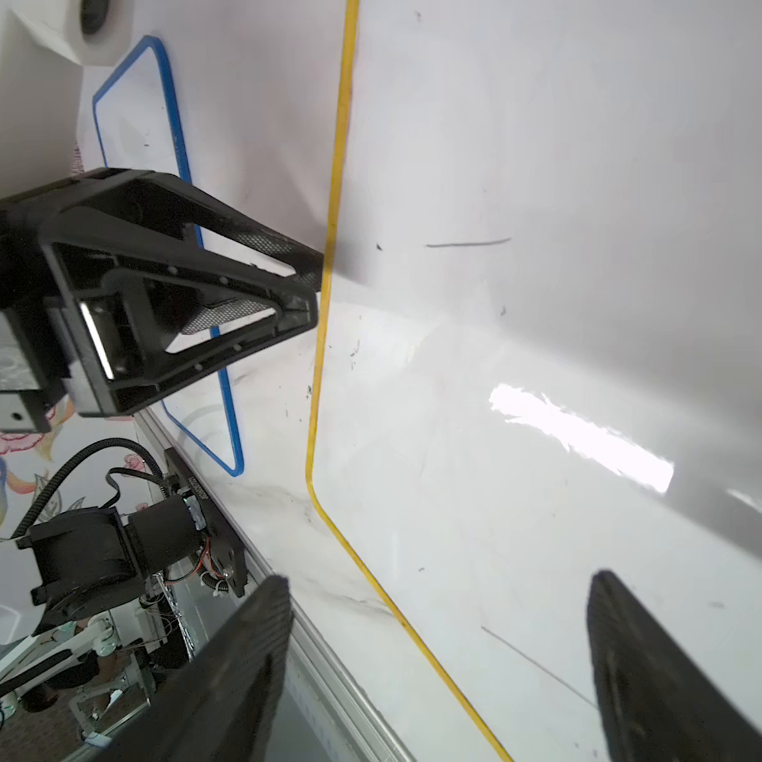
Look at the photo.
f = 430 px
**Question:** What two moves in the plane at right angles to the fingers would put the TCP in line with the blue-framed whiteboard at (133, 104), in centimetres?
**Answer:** left: 22.4 / up: 11.0

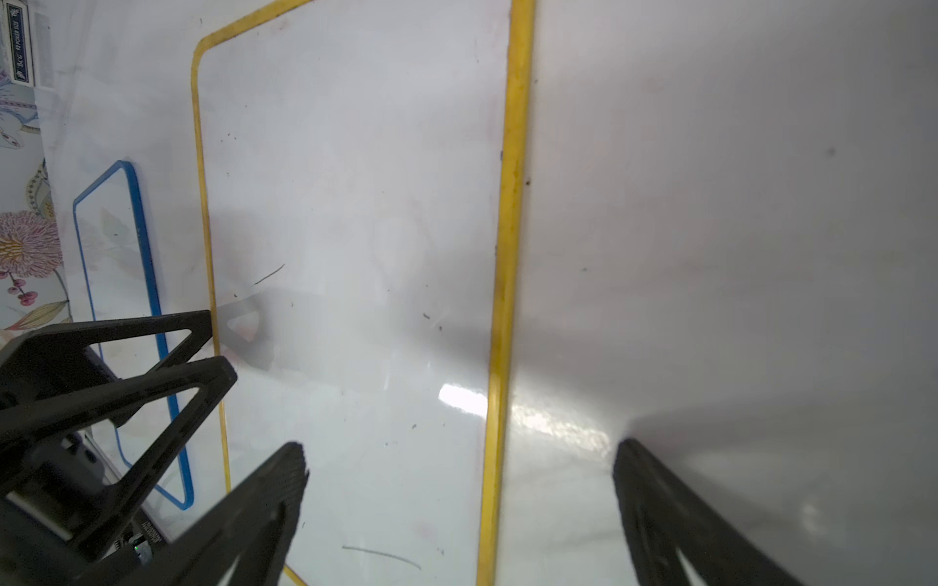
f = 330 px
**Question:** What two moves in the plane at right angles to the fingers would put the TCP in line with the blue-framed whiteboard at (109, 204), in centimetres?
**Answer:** left: 35.3 / up: 0.7

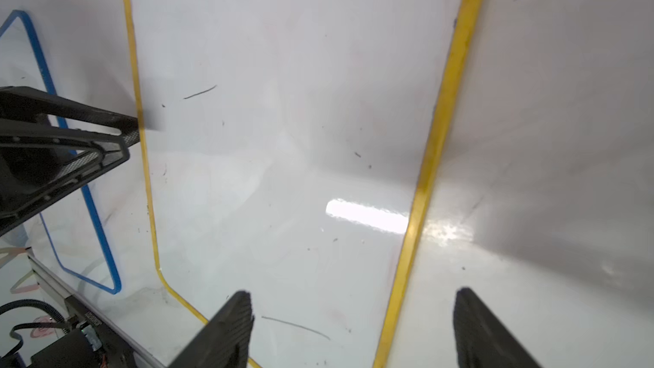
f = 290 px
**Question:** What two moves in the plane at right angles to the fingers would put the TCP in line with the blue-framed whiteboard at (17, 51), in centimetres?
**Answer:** left: 28.7 / up: 4.9

